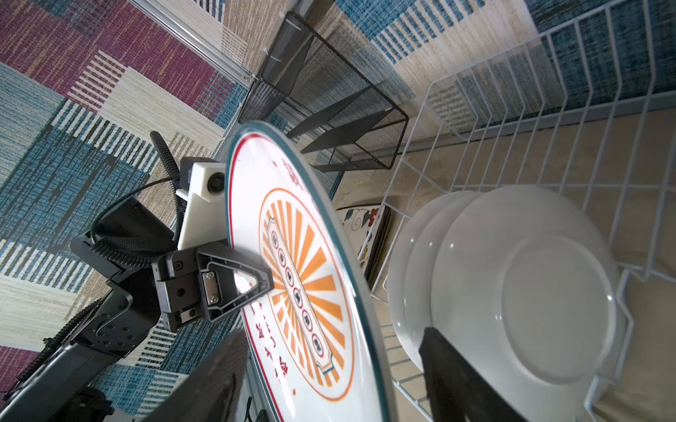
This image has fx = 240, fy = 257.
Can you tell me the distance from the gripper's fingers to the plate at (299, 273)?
5.5 centimetres.
